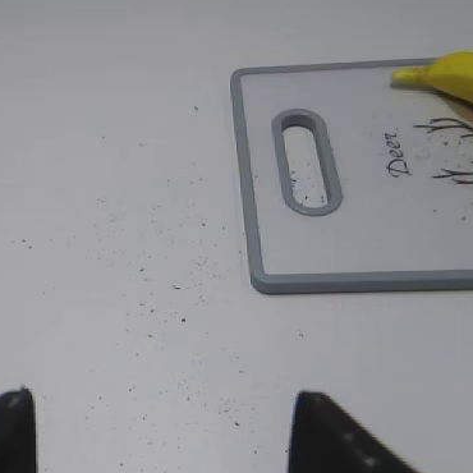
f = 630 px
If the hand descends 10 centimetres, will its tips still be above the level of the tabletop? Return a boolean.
True

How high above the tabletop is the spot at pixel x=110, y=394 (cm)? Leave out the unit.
0

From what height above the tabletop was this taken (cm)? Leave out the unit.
33

